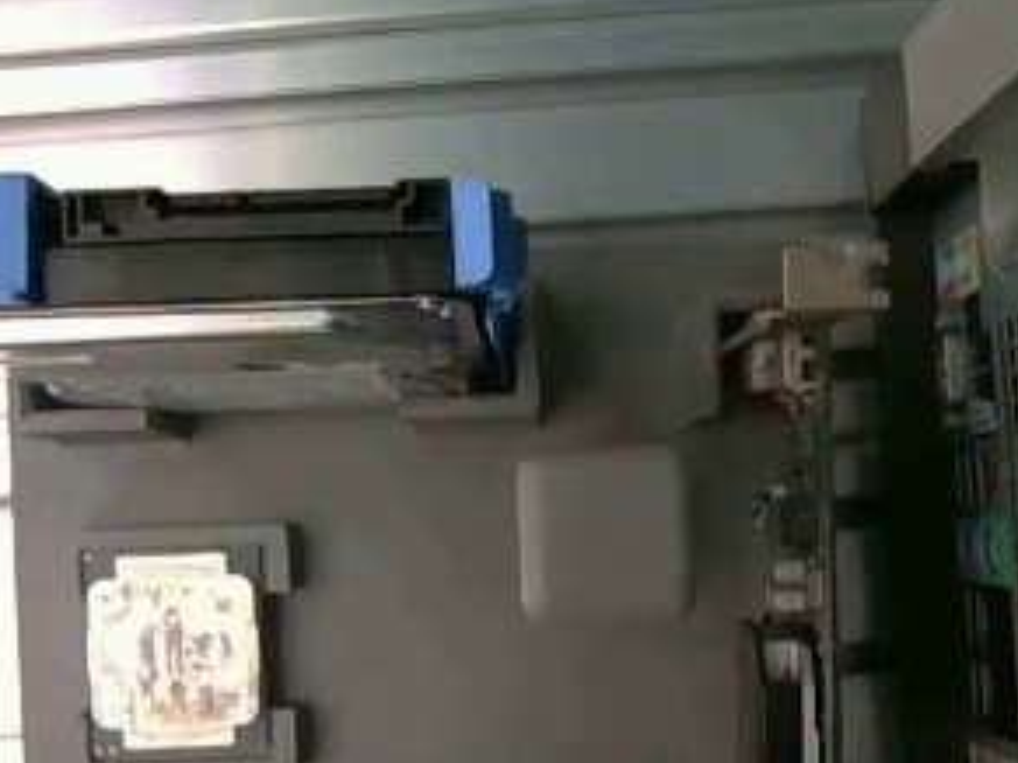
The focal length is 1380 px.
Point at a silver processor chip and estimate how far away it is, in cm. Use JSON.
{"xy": [173, 621], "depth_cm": 35.0}
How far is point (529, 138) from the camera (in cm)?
37.3
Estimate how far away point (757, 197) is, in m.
0.372
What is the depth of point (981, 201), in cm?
32.0
